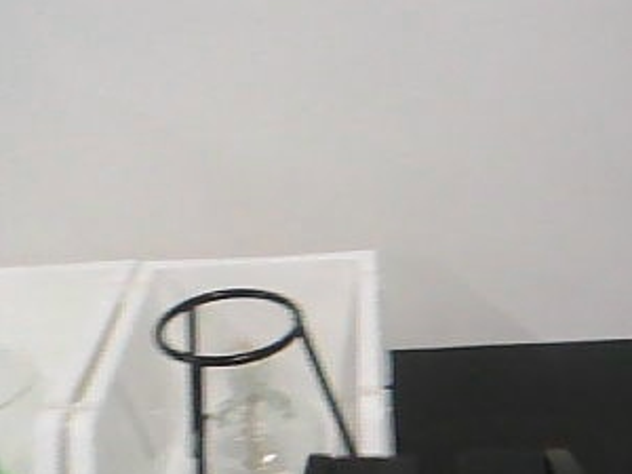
Query: Are the camera and pixel column 565, row 428 separated by more than 110 cm? Return a boolean.
Result: false
Query: Are the camera and pixel column 498, row 411 separated by more than 46 cm? Return a boolean.
Result: true
Query: Are the camera and pixel column 277, row 255 separated by more than 45 cm? Return a boolean.
Result: true
Query: Are the camera and pixel column 508, row 363 separated by more than 39 cm? Return a boolean.
Result: true
Query: Are the camera and pixel column 226, row 203 separated by more than 200 cm? Return a boolean.
Result: false
Query: Are the camera and pixel column 382, row 182 separated by more than 60 cm? Return a boolean.
Result: true
